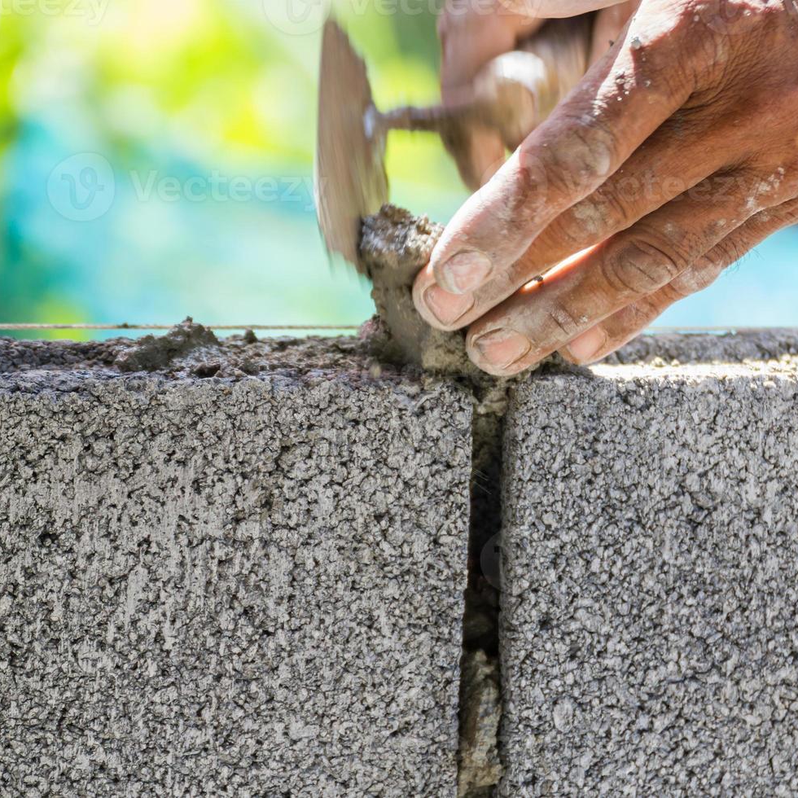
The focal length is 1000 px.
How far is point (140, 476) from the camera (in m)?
0.285
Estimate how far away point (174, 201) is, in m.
0.428
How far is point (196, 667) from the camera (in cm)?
29.1
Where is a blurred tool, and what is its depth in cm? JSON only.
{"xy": [486, 106], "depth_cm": 31.7}
